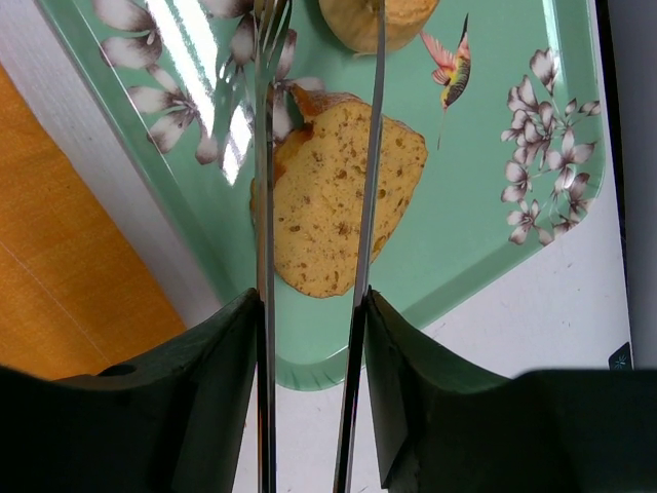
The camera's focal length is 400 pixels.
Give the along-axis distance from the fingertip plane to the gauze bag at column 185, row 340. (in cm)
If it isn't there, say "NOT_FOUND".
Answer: NOT_FOUND
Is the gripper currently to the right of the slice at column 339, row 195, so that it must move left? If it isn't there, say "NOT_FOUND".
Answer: nope
